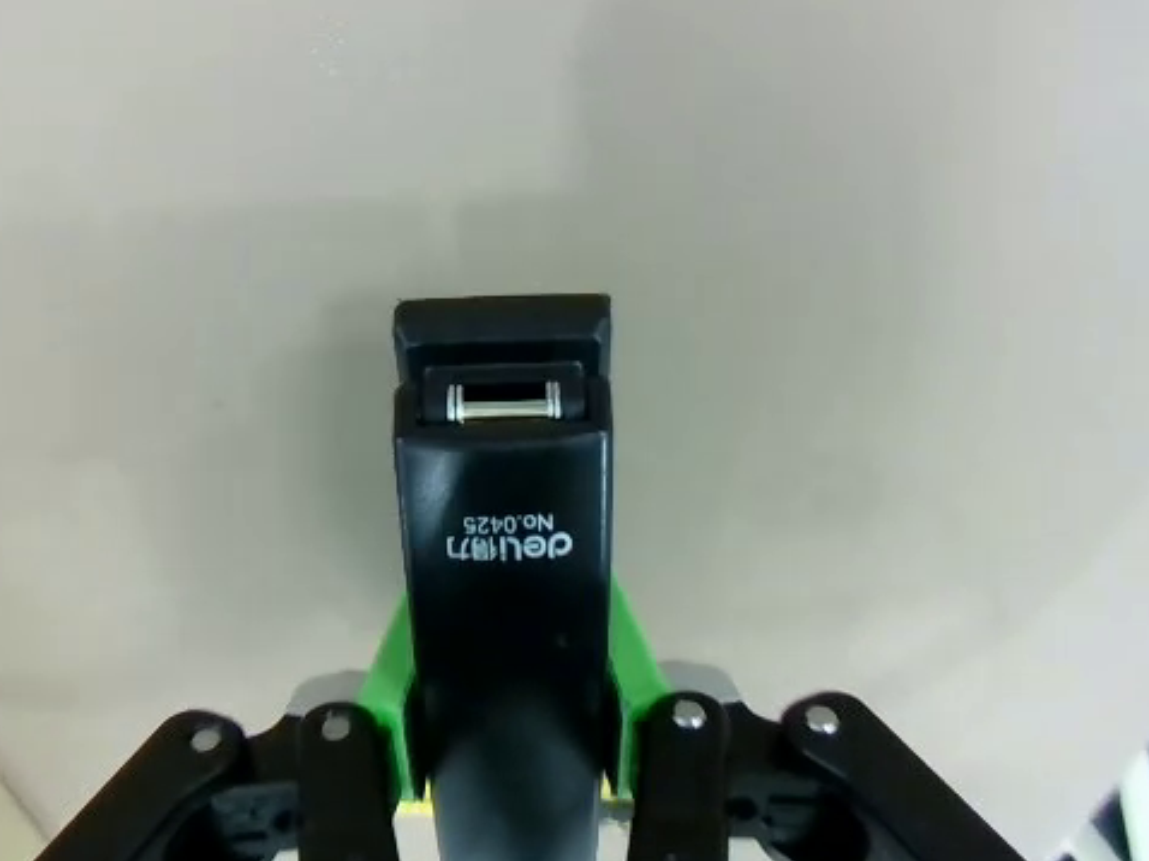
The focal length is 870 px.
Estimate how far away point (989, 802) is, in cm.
28.3
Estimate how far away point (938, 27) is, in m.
0.134
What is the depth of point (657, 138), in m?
0.149
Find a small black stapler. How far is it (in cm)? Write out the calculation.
Location: (503, 503)
Edges: (401, 605), (610, 599)
Size in pixels = √((610 − 401)² + (605 − 599)²) = 209 px
Actual size ≈ 2.8 cm
Depth = focal length × actual size ÷ size in pixels = 870 × 2.8 ÷ 209 = 11.7 cm
